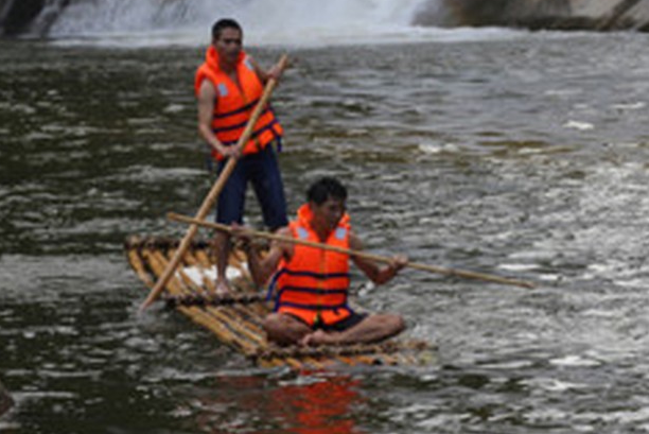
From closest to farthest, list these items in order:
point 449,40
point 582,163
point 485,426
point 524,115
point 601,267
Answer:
point 485,426, point 601,267, point 582,163, point 524,115, point 449,40

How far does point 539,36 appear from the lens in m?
54.4

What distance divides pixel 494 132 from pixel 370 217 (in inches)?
334

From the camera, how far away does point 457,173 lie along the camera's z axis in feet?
104

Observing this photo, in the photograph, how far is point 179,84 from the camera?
47231 mm

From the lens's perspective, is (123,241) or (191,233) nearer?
(191,233)

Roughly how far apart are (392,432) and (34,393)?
241 centimetres

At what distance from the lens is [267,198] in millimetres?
23900

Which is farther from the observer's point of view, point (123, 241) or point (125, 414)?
point (123, 241)

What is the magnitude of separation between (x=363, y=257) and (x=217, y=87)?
4.01 metres

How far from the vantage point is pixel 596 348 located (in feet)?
63.6

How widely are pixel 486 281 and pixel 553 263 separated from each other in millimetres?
803

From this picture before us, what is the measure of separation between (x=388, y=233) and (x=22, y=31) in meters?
41.6

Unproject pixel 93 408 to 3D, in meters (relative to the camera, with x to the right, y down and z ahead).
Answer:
(-0.98, 0.81, 17.67)

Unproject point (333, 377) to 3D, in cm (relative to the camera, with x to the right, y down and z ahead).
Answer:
(4, 73, 1878)

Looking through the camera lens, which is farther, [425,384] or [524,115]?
[524,115]

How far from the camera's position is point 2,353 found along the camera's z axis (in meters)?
20.1

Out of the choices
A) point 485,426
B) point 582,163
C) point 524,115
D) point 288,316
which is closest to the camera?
point 485,426

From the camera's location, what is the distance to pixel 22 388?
727 inches

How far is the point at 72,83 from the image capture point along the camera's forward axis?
48.4 metres

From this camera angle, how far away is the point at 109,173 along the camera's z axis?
3338 cm

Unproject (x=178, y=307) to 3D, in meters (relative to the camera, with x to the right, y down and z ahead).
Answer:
(-0.78, 0.48, 22.23)

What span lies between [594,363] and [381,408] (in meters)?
1.71
